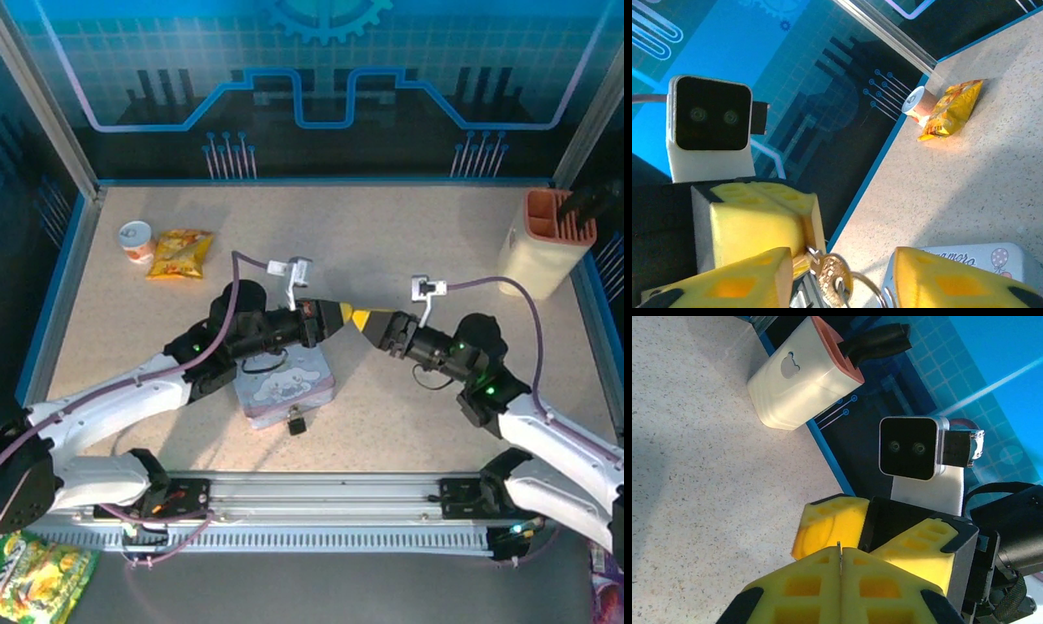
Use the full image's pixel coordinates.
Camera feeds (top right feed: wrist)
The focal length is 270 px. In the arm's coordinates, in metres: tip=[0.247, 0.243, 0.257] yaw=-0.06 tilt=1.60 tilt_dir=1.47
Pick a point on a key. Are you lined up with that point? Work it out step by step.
Key: at (834, 269)
Going straight down, the gripper lands at: (842, 260)
Offset right in the image ~ 0.000 m
Offset up in the image ~ -0.007 m
Image right, in the arm's axes = (cos(yaw), sin(yaw)) = (cos(-0.06), sin(-0.06)) = (0.998, -0.060)
Image up, in the arm's axes = (-sin(yaw), cos(yaw)) = (0.060, 0.998)
Move = offset right * image right + offset up * image up = 0.000 * (0.998, -0.060) + (-0.007) * (0.060, 0.998) = (0.000, -0.007) m
New position = tip + move = (0.247, 0.243) + (0.000, -0.007) = (0.247, 0.236) m
Length of the move = sqrt(0.000**2 + (-0.007)**2) = 0.007 m
Lined up (within 0.02 m)? 0.007 < 0.02, so yes
